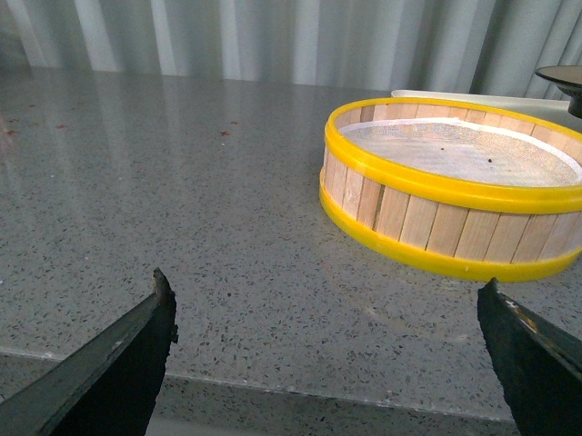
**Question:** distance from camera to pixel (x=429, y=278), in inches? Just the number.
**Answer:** 9.2

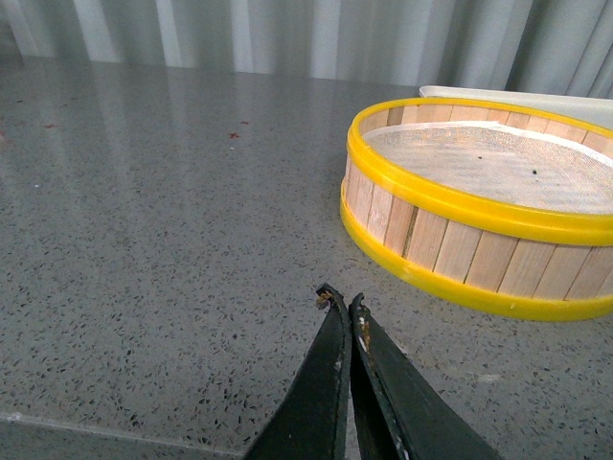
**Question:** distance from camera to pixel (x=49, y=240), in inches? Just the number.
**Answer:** 9.9

